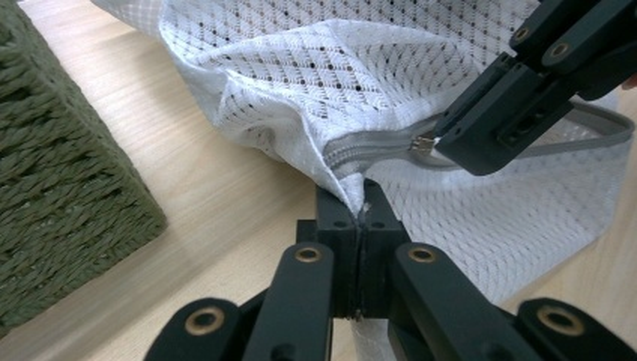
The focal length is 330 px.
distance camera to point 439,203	17.2 centimeters
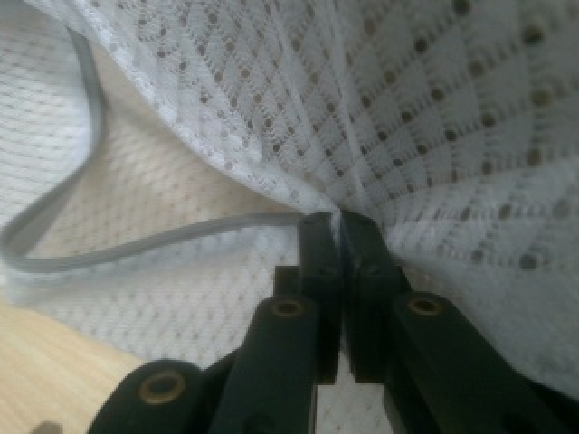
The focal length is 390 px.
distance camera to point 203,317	14.5 centimeters
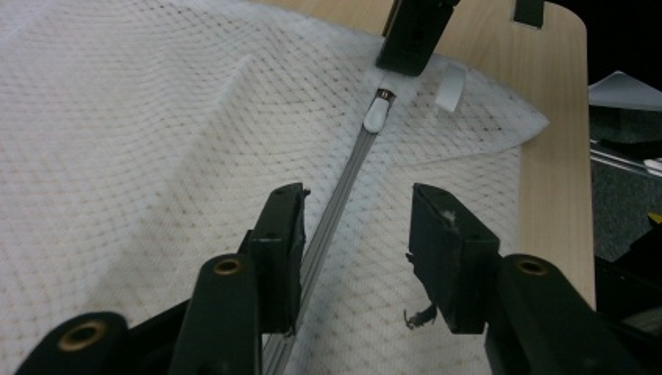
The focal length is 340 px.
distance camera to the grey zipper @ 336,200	16.7 centimeters
